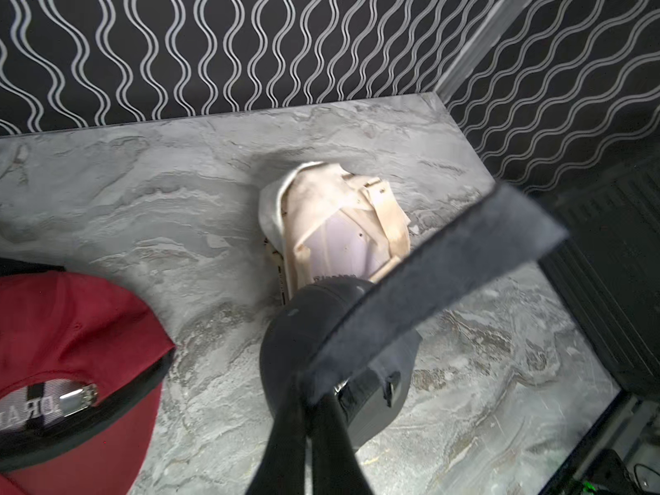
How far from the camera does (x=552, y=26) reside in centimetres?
55.7

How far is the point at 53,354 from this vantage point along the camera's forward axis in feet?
0.80

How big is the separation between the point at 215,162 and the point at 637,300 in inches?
28.64

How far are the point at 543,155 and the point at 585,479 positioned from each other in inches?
21.65

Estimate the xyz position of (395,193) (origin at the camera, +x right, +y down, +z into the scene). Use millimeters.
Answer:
(126, -100, 548)

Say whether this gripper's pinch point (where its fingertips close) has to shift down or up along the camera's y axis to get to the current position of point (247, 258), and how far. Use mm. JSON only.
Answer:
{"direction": "up", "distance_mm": 33}

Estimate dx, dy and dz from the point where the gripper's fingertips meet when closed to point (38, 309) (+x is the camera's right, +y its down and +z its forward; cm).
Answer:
(-25.4, 0.7, 13.5)

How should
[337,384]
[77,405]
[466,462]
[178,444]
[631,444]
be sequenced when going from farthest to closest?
[631,444] → [466,462] → [178,444] → [77,405] → [337,384]

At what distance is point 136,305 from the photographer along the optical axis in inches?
11.69

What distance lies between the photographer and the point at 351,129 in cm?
57.0

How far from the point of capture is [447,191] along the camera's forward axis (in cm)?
60.4

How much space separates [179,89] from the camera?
0.41 m

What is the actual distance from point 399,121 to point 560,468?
63.8 centimetres

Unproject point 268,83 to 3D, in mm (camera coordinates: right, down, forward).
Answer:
(-112, -277, 478)

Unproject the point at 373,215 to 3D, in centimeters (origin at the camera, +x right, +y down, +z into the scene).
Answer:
(6.7, -4.8, 44.2)

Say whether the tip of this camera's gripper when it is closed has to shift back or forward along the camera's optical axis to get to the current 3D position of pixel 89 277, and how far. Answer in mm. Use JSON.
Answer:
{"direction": "forward", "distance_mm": 170}

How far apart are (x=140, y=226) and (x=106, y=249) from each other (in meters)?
0.05

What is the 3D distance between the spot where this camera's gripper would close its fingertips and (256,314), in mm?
297

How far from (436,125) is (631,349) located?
0.54m

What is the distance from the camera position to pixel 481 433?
0.43 m

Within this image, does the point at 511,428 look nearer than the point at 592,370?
Yes

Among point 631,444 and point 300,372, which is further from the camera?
point 631,444

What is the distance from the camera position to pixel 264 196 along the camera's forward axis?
38.8 cm

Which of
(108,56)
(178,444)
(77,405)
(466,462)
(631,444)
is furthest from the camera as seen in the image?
(631,444)

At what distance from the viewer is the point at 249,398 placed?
34.0 centimetres

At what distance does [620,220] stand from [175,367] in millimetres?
703

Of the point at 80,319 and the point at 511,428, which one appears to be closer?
the point at 80,319
